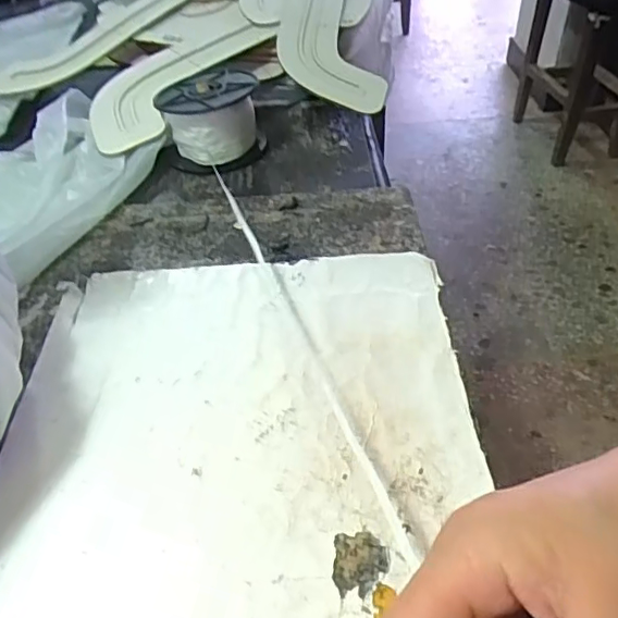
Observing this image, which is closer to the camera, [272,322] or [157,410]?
[157,410]

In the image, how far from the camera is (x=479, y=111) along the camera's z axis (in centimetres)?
229.1

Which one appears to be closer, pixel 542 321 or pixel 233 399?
pixel 233 399

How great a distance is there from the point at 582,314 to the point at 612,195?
0.54 m

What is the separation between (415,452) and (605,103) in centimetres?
187.8

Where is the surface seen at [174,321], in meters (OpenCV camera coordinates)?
(-0.088, 0.008, 0.403)

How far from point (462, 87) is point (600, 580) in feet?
8.24

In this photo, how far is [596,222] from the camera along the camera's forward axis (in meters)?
1.70

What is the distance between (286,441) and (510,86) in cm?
246.5

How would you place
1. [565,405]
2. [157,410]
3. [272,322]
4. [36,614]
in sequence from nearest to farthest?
[36,614] < [157,410] < [272,322] < [565,405]

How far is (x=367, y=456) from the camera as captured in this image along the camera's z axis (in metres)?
0.32

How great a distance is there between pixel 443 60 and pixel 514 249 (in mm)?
1327

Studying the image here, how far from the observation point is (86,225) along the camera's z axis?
0.48m

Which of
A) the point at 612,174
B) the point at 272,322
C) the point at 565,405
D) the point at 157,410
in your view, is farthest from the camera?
the point at 612,174

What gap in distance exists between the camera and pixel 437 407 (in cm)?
33.6

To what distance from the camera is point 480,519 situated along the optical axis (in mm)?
191

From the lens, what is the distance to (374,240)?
45.1 centimetres

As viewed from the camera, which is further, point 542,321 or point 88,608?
point 542,321

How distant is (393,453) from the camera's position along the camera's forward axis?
0.32 m

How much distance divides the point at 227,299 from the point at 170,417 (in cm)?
10.4

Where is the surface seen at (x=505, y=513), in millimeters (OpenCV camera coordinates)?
(61, 63, 190)

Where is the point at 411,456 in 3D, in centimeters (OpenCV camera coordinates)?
(5.3, 7.6, 31.5)

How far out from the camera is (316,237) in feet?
1.50
